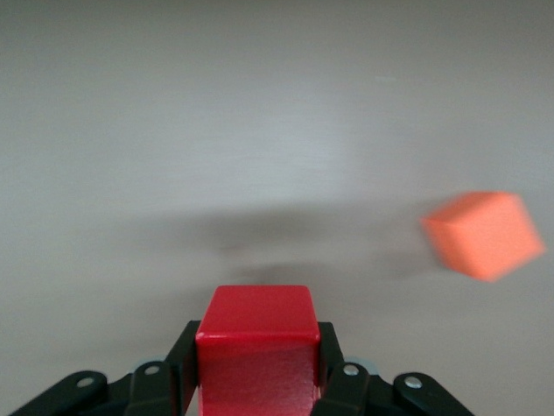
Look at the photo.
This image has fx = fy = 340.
The offset in depth of pixel (354,12) relative to the red block at pixel (255,343) is fourteen centimetres.
The offset in depth of pixel (305,233) relative to pixel (351,397) is eighteen centimetres.
The distance from the camera to pixel (134,87) is twenty-seven centimetres.
The depth of pixel (227,14) is twenty-seven centimetres.
The red block at pixel (255,343) and pixel (134,87) sit about twenty-three centimetres from each other.
